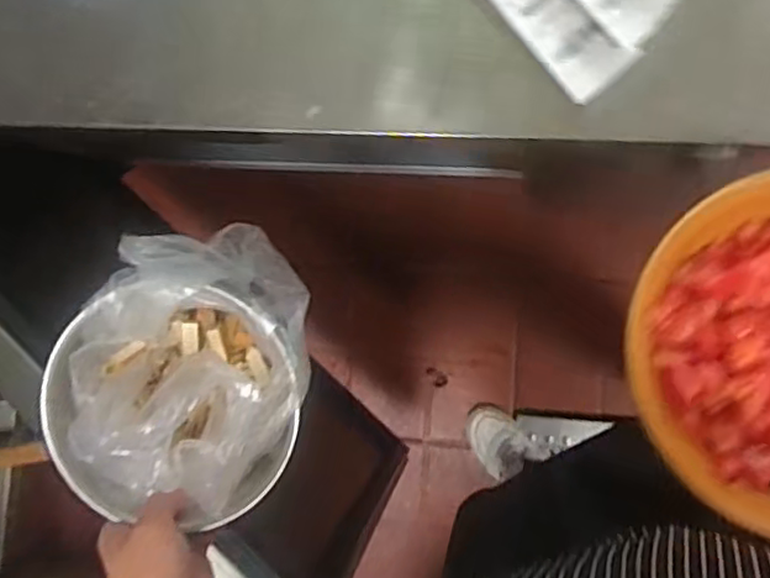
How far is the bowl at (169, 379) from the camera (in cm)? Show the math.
Endpoints: (192, 237), (192, 532)
Real size ≈ 19.0 cm
Size in pixels = 532 - 237 = 295 px
Focal length ≈ 710 px
Depth = focal length × real size / size in pixels = 710 × 19.0 / 295 = 45.7 cm
